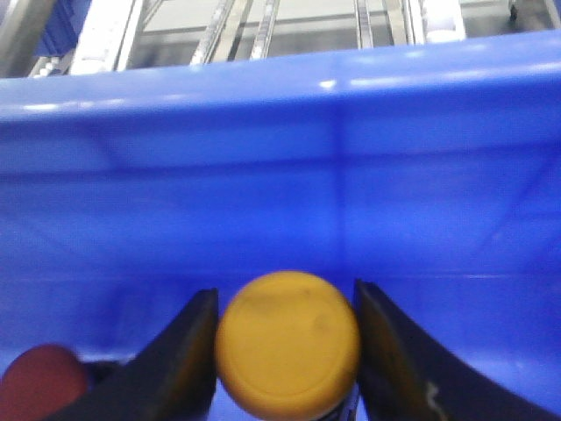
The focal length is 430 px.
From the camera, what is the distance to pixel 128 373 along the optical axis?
0.076 metres

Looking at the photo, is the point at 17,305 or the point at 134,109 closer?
the point at 134,109

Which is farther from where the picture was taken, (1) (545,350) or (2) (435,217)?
(1) (545,350)

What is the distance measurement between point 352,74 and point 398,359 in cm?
6.1

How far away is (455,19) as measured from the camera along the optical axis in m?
0.362

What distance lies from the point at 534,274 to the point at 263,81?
18.3 centimetres

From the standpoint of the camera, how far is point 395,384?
3.16 inches

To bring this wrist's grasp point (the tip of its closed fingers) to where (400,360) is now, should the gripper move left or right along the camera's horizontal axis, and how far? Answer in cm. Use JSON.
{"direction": "right", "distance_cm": 2.1}

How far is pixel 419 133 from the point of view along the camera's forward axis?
4.33 inches

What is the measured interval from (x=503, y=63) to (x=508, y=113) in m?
0.014

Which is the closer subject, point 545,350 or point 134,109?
point 134,109

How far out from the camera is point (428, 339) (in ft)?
0.279

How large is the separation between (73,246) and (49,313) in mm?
76

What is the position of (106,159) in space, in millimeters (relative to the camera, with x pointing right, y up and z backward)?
(-52, 12, -126)

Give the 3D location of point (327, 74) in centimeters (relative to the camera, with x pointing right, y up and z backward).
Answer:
(1.0, 2.9, -9.9)

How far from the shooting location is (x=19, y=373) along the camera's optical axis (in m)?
0.161

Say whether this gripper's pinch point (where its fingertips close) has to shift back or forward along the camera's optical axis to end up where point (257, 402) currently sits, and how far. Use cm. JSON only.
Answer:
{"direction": "back", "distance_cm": 2.6}

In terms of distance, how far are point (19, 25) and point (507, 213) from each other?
430 mm

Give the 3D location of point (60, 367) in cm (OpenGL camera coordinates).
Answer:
(-8.4, -6.3, -16.3)

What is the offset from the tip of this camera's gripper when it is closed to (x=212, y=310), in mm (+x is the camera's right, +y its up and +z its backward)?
(-18, 6, 15)

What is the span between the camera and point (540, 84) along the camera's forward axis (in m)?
0.095

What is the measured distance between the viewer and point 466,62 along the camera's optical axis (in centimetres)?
9.5

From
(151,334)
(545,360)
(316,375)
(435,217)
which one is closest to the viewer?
(316,375)

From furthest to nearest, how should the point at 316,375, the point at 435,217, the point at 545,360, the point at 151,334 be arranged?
the point at 151,334 > the point at 545,360 > the point at 435,217 > the point at 316,375

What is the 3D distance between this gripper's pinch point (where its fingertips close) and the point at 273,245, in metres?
0.069

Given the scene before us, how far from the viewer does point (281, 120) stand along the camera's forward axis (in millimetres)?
107

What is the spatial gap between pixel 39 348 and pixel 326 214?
12.2 centimetres
